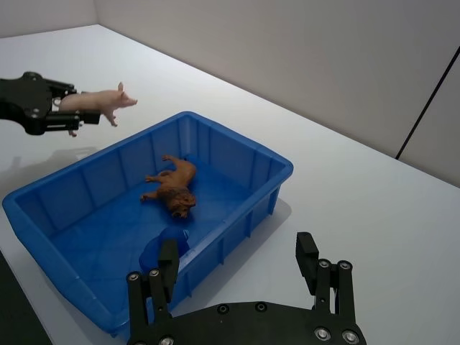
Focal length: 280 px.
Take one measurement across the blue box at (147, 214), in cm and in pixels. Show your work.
True size ~ 24.9 cm
Edges: (49, 277), (260, 144)
Apparent size = sqrt((260 - 49)**2 + (277 - 144)**2) = 249 px
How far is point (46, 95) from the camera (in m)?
0.329
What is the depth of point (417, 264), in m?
0.318
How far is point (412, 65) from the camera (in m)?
0.402
